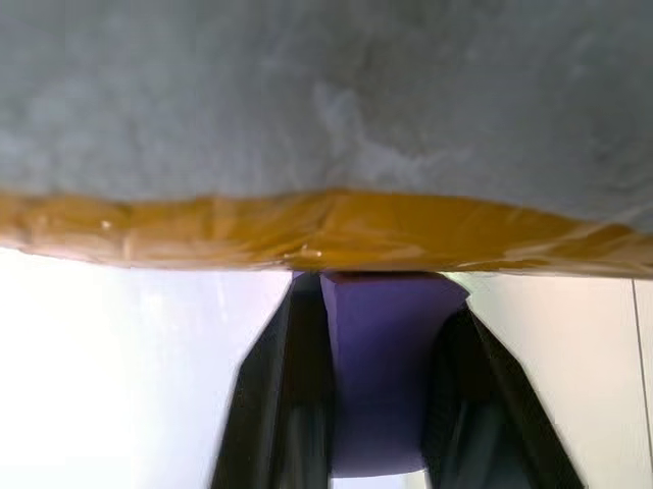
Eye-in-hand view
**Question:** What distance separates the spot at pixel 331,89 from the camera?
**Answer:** It's about 54mm away.

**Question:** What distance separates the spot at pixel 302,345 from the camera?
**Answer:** It's about 64mm away.

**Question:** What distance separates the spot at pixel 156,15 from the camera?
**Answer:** It's about 49mm away.

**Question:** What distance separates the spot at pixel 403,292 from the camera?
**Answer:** It's about 63mm away.

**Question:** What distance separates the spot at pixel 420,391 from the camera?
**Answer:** It's about 72mm away.

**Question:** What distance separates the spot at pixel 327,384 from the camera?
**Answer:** It's about 62mm away.

